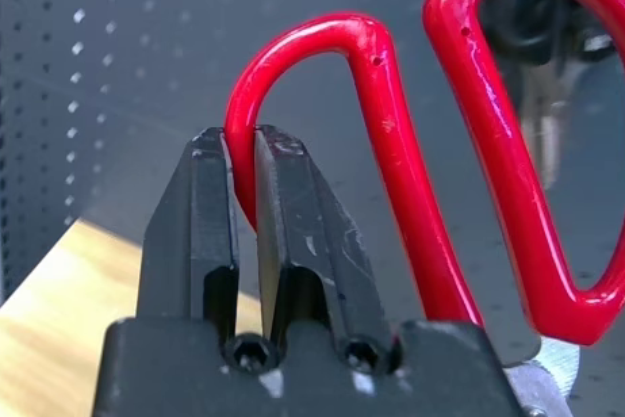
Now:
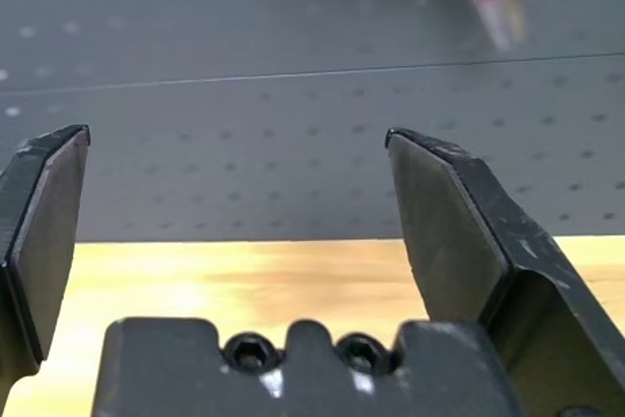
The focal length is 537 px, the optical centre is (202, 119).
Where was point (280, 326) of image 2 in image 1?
hidden
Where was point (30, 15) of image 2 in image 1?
[183, 82]
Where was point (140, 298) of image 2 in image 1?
hidden
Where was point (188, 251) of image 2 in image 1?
hidden
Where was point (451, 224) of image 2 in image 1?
on the gripper
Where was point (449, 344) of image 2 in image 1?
on the gripper
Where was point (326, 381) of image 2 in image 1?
on the gripper
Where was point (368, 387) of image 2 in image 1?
on the gripper
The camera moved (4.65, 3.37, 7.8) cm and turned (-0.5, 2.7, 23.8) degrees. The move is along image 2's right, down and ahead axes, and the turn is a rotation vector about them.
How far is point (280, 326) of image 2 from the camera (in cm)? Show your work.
In image 1: hidden, so can't triangulate
Depth ≈ 29.2 cm
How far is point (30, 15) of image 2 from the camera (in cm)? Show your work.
In image 1: (183, 82)
Lens distortion: small
With the camera's turn undone = (183, 82) rotated by (0.5, -2.7, -23.8) degrees = (144, 93)
Shift in x = 144 − 30 = 114 px
Pixels from centre = 144 − 202 = -58 px
Depth = (focal length × move right − pixels from centre × move ahead) ÷ shift = (537 × 4.65 − (-58) × 7.8) ÷ 114 = (2497.05 − (-452.4)) ÷ 114 = 2949.45 ÷ 114 = 25.9 cm
